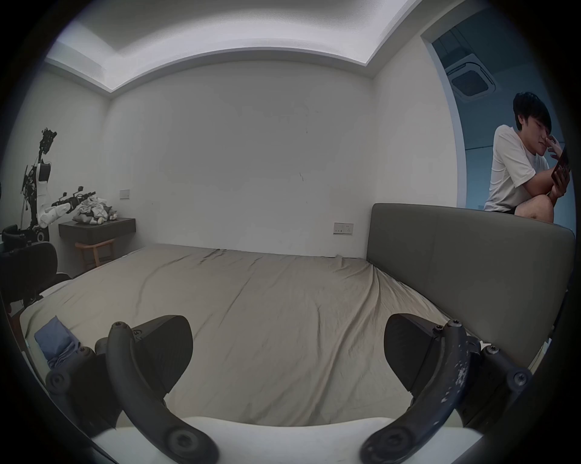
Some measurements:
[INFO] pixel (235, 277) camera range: 91 centimeters
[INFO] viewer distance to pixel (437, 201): 70 centimeters
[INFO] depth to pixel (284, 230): 138 centimeters
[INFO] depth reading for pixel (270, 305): 68 centimeters
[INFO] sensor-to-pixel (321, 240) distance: 141 centimeters
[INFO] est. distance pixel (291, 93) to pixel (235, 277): 151 centimeters
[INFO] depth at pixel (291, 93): 117 centimeters
